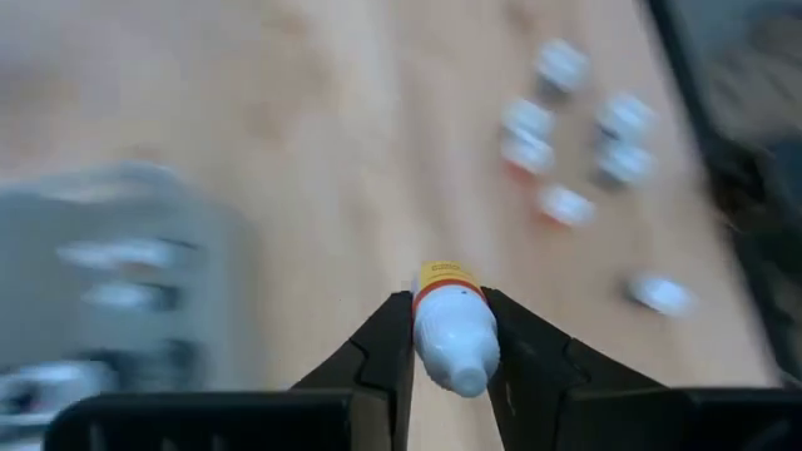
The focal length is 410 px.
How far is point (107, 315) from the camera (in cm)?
28.9
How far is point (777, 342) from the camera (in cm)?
24.2
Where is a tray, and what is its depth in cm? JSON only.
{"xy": [127, 288], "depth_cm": 29.0}
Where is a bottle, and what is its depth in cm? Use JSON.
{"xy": [454, 331], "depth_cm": 7.4}
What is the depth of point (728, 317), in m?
0.246
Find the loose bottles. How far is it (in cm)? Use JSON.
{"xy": [623, 162], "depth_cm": 22.8}
